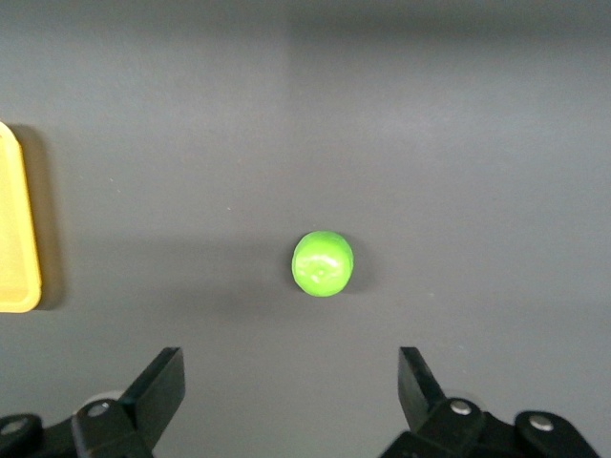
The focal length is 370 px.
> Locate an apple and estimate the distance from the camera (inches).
(324, 264), 16.8in
